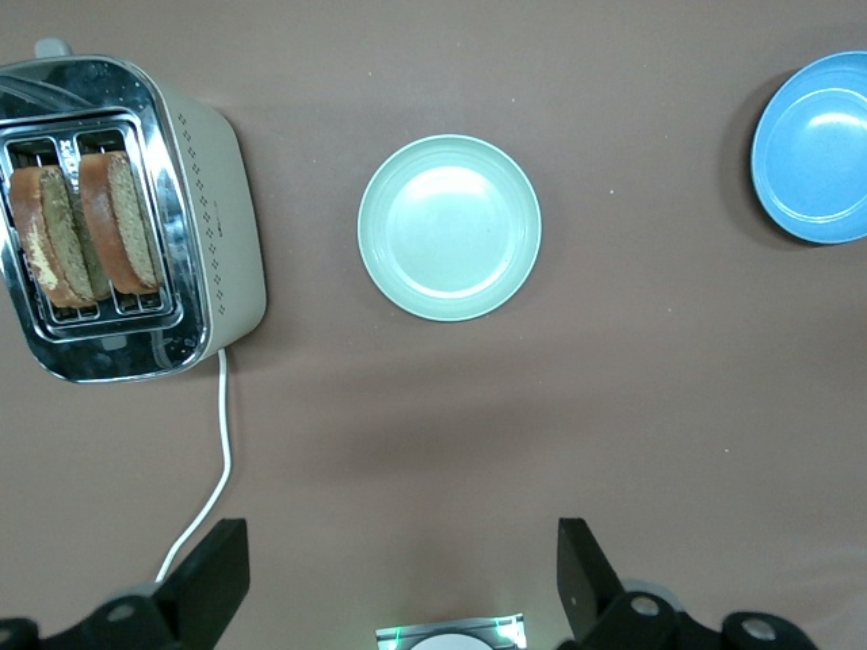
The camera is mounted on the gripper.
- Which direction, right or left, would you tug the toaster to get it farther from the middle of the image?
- Left
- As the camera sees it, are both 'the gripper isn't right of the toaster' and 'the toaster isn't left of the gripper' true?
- No
